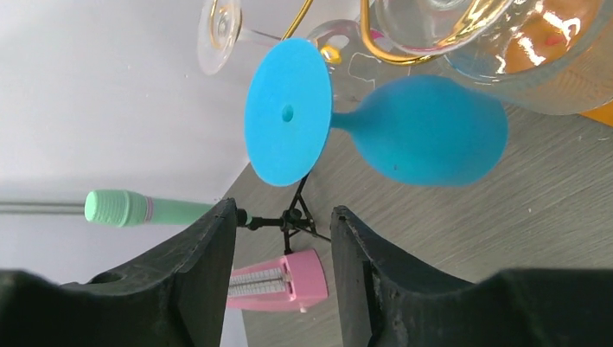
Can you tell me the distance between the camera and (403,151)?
0.231 metres

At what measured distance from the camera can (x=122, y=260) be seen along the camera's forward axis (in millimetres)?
923

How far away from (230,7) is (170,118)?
0.570m

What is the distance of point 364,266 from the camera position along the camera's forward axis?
0.087m

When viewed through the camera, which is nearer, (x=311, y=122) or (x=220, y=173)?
(x=311, y=122)

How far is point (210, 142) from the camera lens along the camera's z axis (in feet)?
2.857

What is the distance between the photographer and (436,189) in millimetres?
510

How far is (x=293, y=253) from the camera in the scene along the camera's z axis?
2.275 feet

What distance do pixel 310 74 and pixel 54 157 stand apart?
0.805 metres

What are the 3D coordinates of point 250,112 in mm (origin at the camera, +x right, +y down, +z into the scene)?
(-34, -36, 220)

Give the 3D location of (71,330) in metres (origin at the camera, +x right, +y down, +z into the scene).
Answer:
(-0.027, 0.018, 0.041)

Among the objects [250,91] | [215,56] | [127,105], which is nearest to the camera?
[250,91]

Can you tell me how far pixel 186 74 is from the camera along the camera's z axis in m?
0.685

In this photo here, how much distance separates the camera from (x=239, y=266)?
0.964m

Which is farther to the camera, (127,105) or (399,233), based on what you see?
(127,105)

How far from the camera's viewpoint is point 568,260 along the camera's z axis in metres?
0.383

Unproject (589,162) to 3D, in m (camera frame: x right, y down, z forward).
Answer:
(0.276, -0.011, 0.375)

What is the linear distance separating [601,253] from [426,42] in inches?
13.84

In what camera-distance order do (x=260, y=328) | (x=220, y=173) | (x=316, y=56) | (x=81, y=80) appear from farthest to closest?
(x=220, y=173)
(x=260, y=328)
(x=81, y=80)
(x=316, y=56)

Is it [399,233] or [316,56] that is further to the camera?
[399,233]

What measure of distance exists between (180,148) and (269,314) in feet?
1.412

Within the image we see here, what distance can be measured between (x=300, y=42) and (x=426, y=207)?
1.290ft

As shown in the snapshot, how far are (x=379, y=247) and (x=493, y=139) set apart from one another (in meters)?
0.196
